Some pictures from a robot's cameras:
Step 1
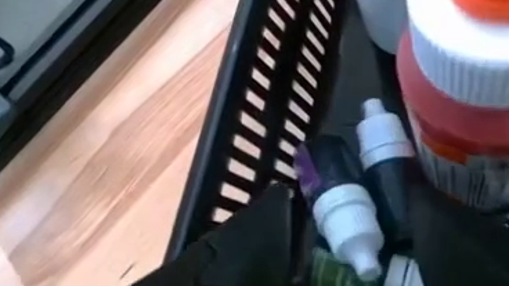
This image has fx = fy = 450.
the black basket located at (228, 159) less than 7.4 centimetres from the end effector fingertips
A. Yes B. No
A.

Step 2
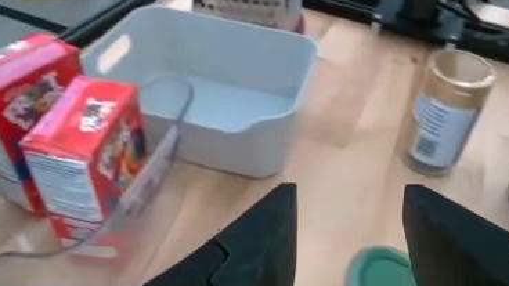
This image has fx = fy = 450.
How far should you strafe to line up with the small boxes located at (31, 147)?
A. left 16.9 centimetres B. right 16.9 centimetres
A.

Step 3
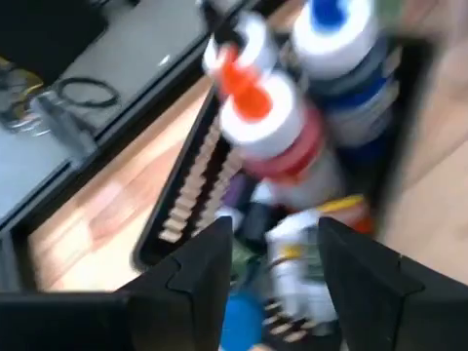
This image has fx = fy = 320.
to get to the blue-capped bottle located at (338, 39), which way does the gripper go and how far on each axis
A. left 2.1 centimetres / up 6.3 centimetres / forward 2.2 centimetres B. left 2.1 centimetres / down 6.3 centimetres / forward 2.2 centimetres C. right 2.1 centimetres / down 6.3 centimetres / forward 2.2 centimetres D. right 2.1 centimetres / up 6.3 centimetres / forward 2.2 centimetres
D.

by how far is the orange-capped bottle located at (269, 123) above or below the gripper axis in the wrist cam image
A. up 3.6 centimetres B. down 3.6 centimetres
A.

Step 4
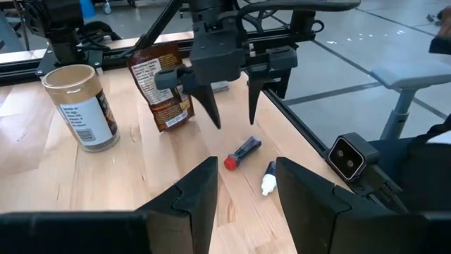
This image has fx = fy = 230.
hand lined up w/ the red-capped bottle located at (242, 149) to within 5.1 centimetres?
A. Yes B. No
B.

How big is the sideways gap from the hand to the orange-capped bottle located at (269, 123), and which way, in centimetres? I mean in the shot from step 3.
Left 0.3 centimetres.

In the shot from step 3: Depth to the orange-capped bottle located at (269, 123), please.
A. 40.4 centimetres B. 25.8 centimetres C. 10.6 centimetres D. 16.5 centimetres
C.

